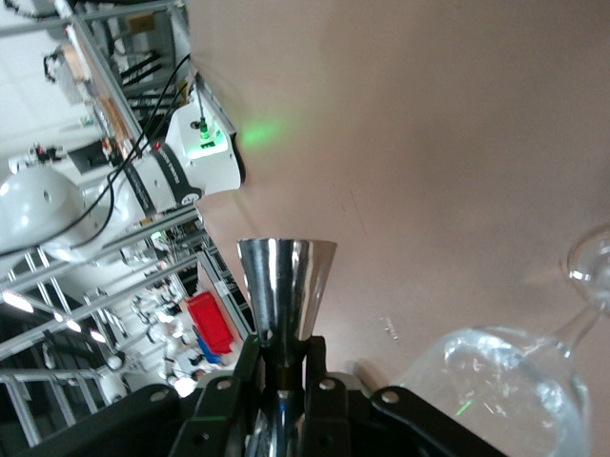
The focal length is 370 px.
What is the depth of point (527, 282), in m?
0.294
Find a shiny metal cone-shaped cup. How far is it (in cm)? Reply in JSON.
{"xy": [287, 270], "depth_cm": 14.2}
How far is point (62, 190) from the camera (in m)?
0.584
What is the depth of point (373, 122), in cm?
36.8
